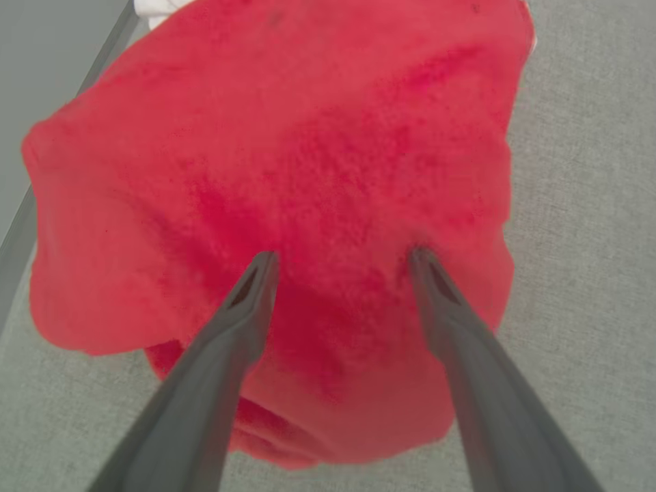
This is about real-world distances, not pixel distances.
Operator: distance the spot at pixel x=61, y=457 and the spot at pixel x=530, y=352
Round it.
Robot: ~0.23 meters.
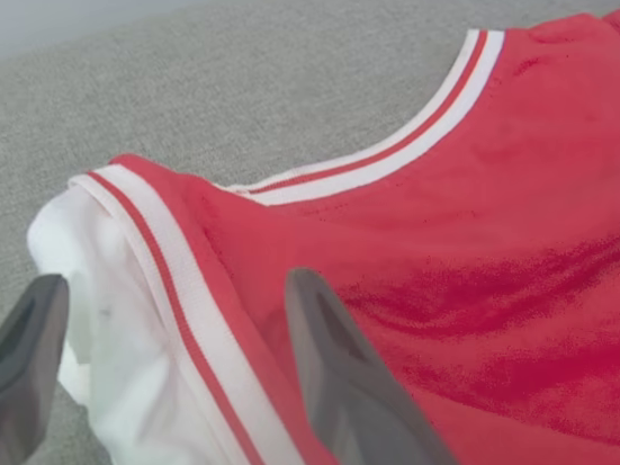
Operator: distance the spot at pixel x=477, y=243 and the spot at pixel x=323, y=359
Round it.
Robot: ~0.10 meters.
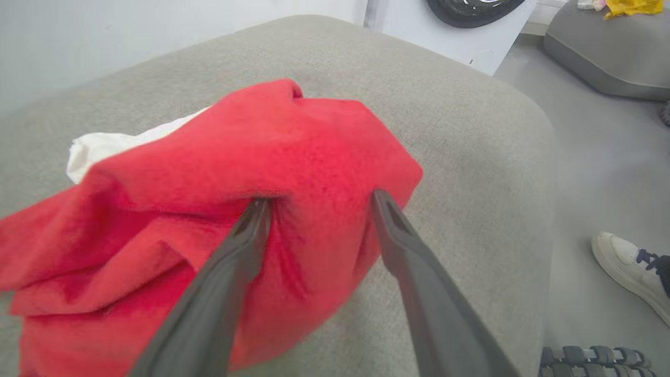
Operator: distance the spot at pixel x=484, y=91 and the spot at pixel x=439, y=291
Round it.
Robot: ~0.34 meters.
